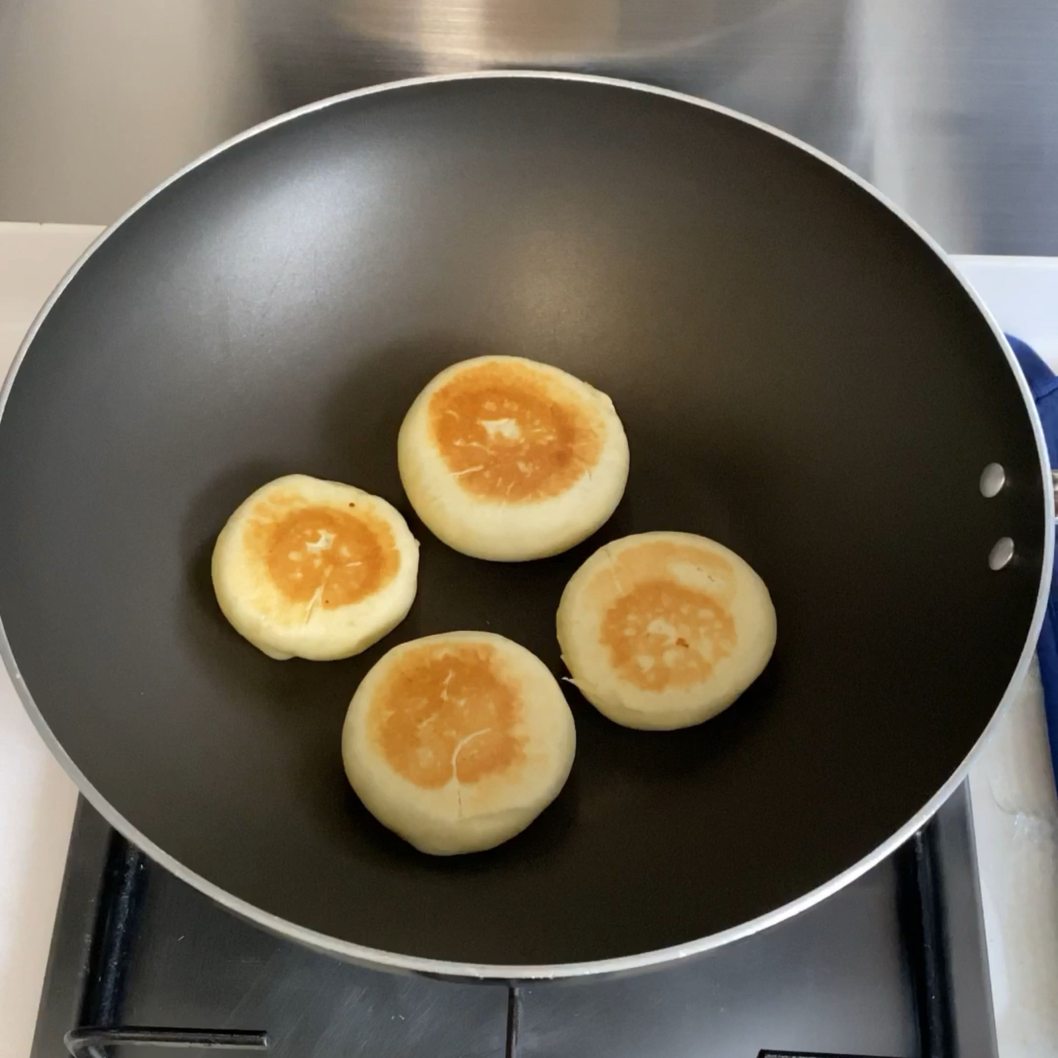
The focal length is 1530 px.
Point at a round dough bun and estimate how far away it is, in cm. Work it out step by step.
Location: (458, 742)
Edge pixels: (346, 769), (570, 712)
Size in pixels = √((570 − 346)² + (769 − 712)²) = 231 px
True size ≈ 7.2 cm
Depth = focal length × true size ÷ size in pixels = 1530 × 7.2 ÷ 231 = 47.7 cm
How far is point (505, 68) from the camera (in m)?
0.517
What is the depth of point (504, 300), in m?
0.550
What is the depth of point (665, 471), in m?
0.549
